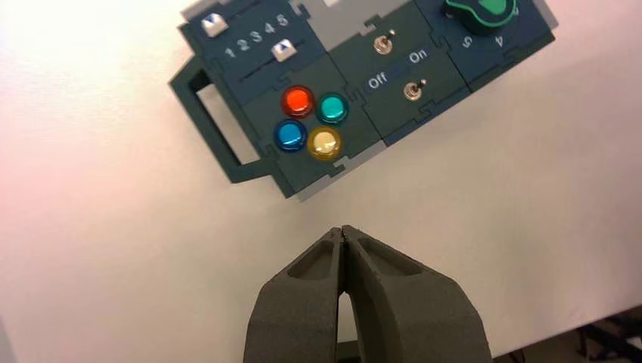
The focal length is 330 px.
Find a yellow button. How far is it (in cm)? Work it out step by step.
Location: (324, 140)
Endpoints: (307, 144), (341, 144)
Apparent span = 341 - 307 = 34 px
Real span ≈ 3.1 cm
Depth = focal length × real span / apparent span = 330 × 3.1 / 34 = 30.1 cm
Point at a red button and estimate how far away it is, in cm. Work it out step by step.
Location: (297, 100)
Endpoints: (297, 85), (297, 117)
Apparent span = 117 - 85 = 32 px
Real span ≈ 2.9 cm
Depth = focal length × real span / apparent span = 330 × 2.9 / 32 = 29.9 cm
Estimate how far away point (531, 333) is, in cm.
40.4
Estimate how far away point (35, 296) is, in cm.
39.9
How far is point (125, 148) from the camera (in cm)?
39.8
